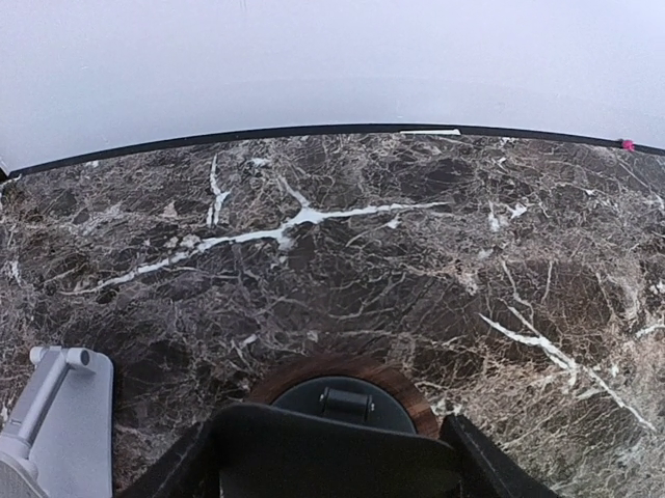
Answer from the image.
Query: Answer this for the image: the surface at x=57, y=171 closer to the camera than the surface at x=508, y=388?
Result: no
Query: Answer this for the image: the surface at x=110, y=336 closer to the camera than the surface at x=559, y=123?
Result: yes
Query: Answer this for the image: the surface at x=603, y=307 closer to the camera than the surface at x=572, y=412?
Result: no
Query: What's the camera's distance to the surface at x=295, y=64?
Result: around 26.6 centimeters
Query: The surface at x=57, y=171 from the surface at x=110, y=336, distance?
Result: around 20.2 centimeters
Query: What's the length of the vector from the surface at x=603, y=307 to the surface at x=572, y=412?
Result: around 8.6 centimeters
